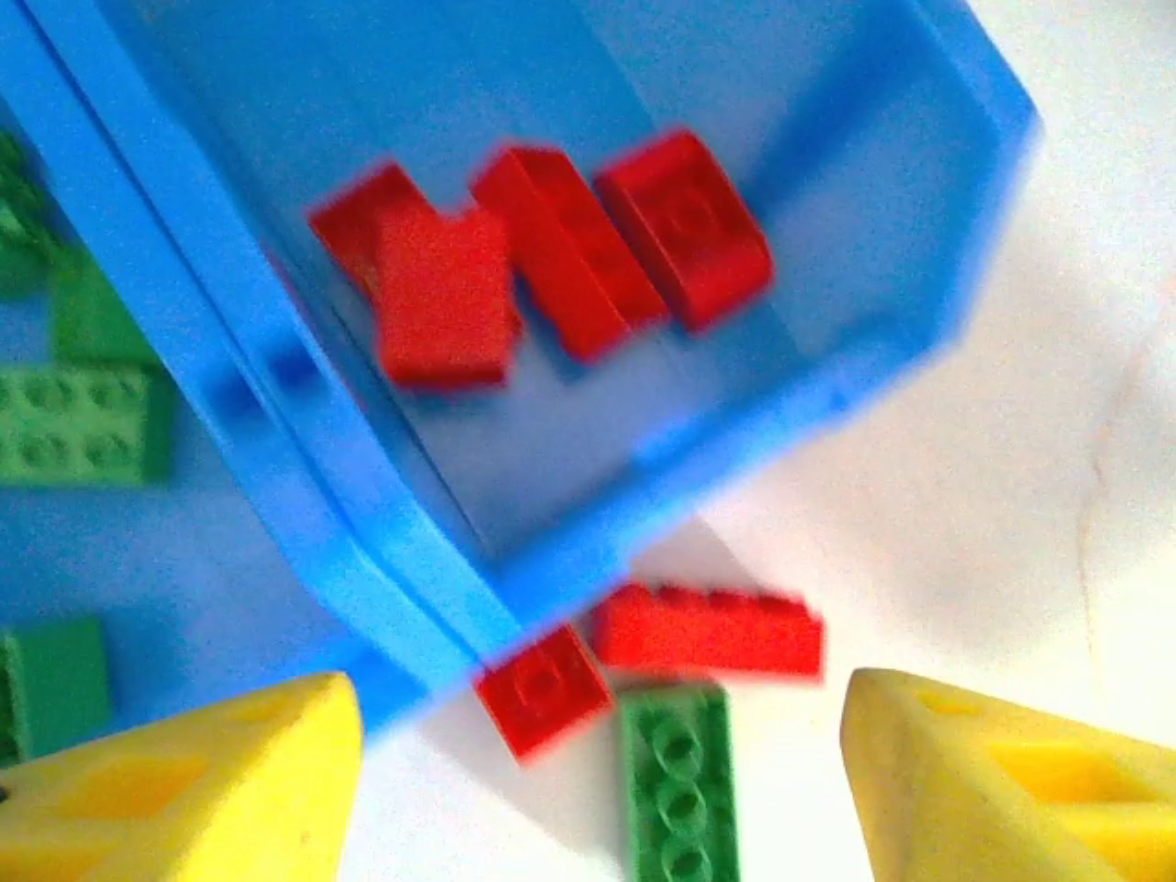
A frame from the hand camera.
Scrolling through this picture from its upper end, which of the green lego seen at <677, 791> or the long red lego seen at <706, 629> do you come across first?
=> The long red lego
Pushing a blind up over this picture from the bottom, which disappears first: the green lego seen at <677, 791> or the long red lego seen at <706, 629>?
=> The green lego
